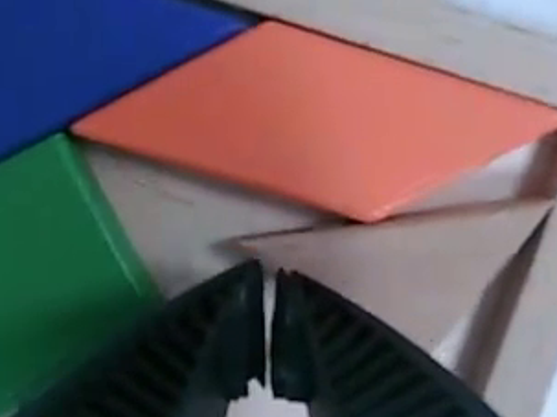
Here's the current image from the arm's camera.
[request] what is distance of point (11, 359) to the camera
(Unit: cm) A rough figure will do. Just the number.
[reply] 13
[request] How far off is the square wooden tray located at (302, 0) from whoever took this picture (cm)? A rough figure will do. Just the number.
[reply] 13
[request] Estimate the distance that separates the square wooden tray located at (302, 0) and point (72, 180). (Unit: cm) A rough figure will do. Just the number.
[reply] 4
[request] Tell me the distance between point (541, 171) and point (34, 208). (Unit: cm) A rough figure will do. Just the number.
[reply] 8
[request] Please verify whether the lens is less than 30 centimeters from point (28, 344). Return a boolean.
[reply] true
